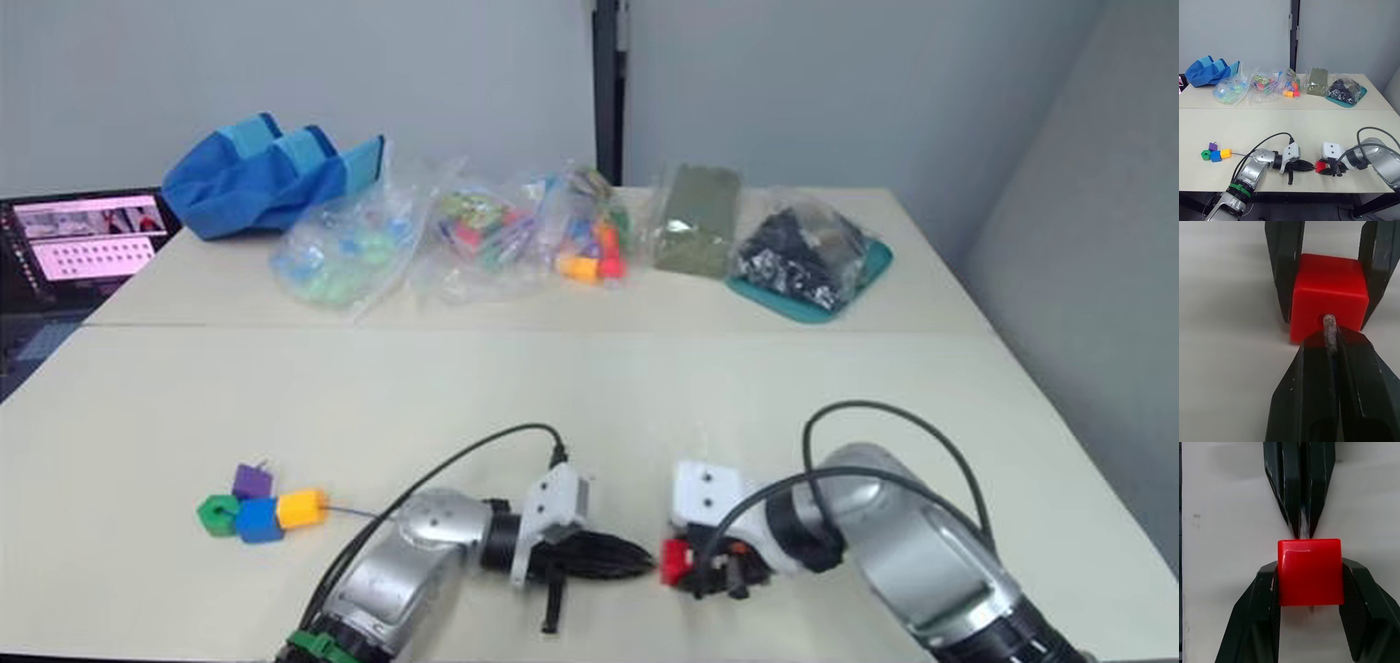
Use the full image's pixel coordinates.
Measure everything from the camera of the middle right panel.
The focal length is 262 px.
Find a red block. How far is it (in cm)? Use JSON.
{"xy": [1329, 294], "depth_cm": 10.6}
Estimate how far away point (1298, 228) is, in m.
0.11
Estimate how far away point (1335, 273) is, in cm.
11.5
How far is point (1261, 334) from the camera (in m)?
0.12
